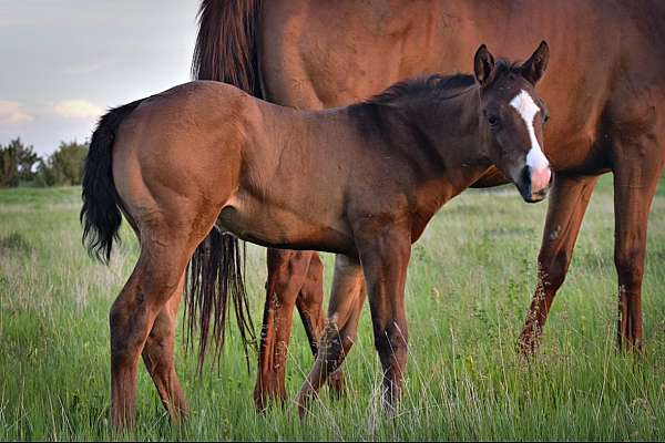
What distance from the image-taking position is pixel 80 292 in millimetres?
17281

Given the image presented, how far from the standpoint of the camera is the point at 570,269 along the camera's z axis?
1980 cm

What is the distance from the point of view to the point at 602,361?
1187 centimetres

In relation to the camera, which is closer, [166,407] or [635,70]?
[166,407]

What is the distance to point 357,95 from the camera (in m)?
12.0

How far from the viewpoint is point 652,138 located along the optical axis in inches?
525

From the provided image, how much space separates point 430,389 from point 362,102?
170 cm

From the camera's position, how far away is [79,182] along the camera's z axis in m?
67.2

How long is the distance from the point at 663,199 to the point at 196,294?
3127 centimetres

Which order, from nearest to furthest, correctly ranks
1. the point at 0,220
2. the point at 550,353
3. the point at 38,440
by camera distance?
the point at 38,440, the point at 550,353, the point at 0,220

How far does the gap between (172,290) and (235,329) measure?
19.9 feet

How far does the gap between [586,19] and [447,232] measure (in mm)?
14158

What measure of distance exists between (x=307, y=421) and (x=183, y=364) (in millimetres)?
3786

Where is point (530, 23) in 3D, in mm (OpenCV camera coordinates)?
(1344, -1344, 13039)

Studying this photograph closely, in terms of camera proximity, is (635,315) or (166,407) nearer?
(166,407)

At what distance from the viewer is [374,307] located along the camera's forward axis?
9.90 metres

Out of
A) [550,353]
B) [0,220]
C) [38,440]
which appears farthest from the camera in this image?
[0,220]

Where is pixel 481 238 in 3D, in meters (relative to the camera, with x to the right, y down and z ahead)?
(2.06, 0.24, 26.47)

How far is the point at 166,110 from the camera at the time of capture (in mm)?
9305

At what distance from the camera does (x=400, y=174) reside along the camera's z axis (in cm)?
1014

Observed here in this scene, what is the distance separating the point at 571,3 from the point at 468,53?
4.32 feet

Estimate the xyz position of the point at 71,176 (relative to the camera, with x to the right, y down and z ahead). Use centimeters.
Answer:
(-899, -155, 6612)

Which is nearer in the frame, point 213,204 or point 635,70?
point 213,204
